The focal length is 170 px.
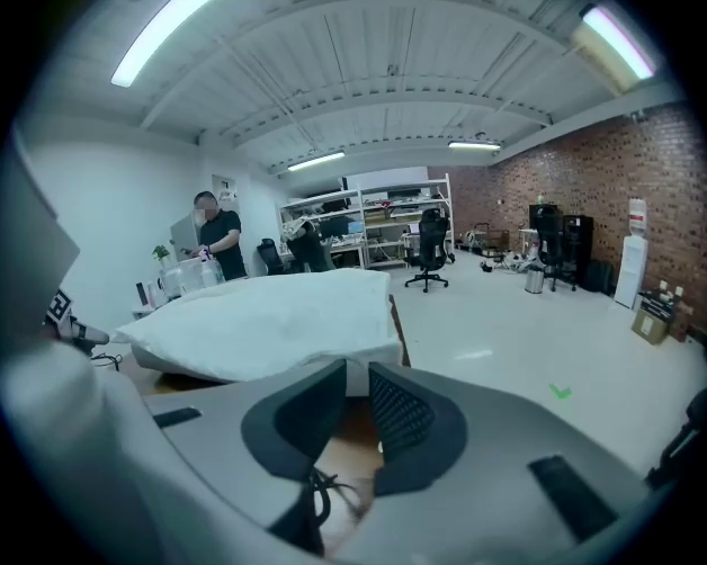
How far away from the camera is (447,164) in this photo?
3162mm

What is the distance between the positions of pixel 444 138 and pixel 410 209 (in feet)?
5.840

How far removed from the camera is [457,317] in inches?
59.69

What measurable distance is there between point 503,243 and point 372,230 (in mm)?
3315

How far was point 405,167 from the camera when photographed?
3341mm

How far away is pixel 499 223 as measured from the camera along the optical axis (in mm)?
3291

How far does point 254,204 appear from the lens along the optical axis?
2775 millimetres

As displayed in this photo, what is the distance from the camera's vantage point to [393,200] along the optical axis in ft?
10.700

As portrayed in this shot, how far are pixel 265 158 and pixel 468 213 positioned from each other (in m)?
5.727

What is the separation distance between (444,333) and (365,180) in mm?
5166

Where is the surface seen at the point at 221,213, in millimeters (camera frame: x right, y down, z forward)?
(-1187, -614, 1230)

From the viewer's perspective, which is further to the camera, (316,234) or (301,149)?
(301,149)

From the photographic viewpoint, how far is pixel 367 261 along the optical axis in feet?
11.020

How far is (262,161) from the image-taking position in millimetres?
2892

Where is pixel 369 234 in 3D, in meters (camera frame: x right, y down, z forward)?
(0.356, -1.051, 3.600)

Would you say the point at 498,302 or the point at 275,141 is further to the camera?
the point at 275,141

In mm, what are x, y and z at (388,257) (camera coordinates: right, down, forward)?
(776, -555, 3610)

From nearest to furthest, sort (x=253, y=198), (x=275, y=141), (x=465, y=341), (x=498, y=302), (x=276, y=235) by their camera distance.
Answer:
(x=465, y=341), (x=498, y=302), (x=275, y=141), (x=253, y=198), (x=276, y=235)

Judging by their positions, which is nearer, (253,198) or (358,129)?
(358,129)

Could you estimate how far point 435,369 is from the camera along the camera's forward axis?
1.024 m

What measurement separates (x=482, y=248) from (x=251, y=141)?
5.492 metres

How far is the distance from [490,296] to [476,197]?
154.68 inches

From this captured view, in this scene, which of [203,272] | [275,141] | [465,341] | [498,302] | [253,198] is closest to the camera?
[203,272]
